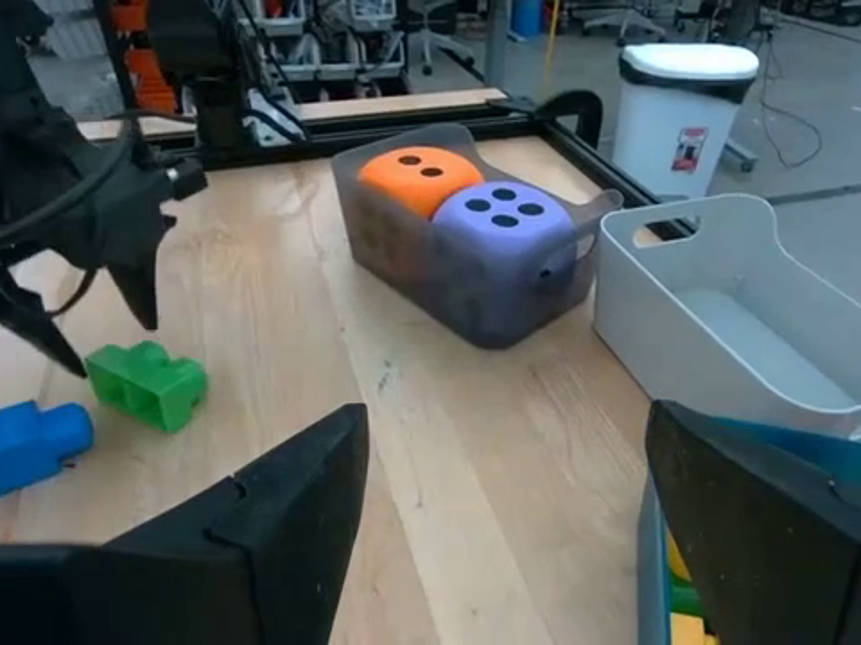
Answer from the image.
If you widened the canvas to add room next to the blue brick at (9,445) on the side away from the green brick at (153,386), which edge would you extend, left or right?

left

If a hand at the photo's centre retreats from the green brick at (153,386), does it go left or right?

right

